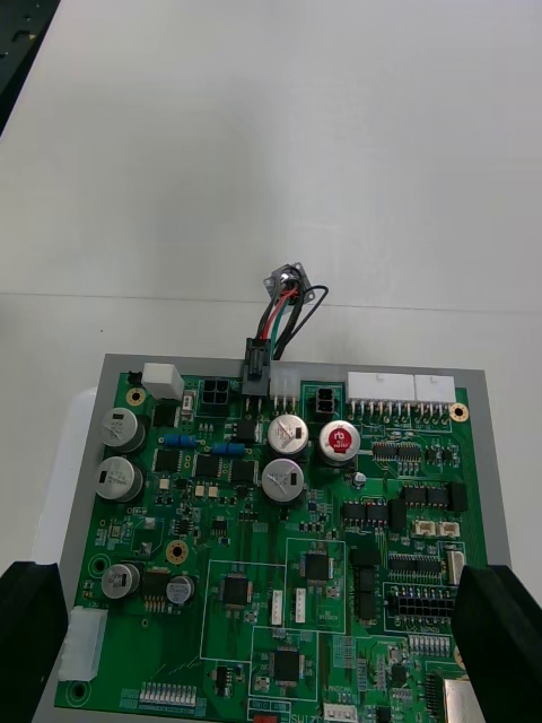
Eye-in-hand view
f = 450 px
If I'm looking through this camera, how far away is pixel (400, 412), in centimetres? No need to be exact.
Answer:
21 cm
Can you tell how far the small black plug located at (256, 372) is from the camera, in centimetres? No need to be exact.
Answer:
21 cm
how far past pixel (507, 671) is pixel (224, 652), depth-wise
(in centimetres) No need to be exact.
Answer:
10 cm
